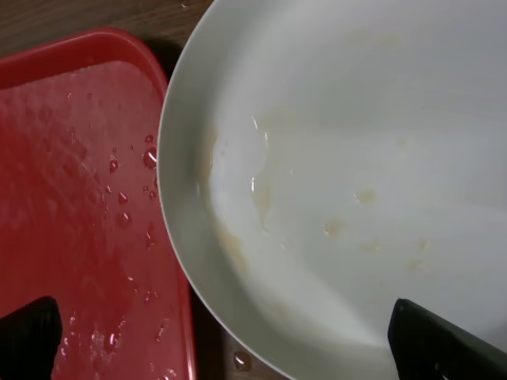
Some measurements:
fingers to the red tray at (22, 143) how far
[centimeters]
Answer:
21.0 cm.
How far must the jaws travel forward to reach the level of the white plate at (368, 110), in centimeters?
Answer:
7.9 cm.
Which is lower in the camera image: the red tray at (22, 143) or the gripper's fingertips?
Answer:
The gripper's fingertips.
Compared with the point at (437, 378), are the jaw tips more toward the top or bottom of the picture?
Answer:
Top.
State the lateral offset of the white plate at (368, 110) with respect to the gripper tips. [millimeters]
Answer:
62 mm to the right.
